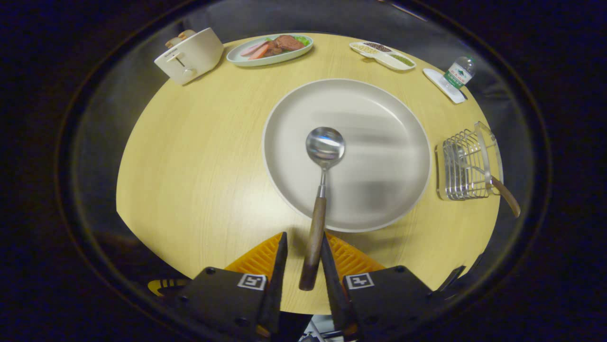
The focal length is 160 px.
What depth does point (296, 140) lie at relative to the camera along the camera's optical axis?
7.25 inches

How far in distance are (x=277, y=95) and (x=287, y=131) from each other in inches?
3.30

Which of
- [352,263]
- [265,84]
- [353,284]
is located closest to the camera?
[353,284]

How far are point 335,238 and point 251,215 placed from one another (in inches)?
3.90

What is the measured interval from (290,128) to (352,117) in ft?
0.280

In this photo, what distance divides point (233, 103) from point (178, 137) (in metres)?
0.121

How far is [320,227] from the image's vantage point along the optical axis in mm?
128

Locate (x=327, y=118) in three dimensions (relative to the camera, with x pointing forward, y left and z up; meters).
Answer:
(0.191, -0.028, 0.090)

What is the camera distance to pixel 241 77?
8.62 inches

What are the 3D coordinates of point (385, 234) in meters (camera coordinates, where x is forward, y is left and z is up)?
(0.164, -0.099, -0.082)

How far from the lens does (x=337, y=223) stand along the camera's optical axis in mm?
151

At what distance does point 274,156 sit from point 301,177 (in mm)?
40

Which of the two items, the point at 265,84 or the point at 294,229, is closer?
the point at 294,229

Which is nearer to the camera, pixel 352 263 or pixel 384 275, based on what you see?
pixel 384 275

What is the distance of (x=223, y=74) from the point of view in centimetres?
22.5

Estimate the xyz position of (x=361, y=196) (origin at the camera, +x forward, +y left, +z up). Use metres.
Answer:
(0.170, -0.063, -0.026)

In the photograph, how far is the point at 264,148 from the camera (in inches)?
6.28

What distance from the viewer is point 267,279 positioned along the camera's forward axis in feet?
0.218

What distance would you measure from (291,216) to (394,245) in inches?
5.56

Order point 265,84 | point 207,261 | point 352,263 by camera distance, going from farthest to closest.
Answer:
point 265,84
point 207,261
point 352,263

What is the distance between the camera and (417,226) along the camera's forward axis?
165 mm

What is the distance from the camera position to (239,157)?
184 mm
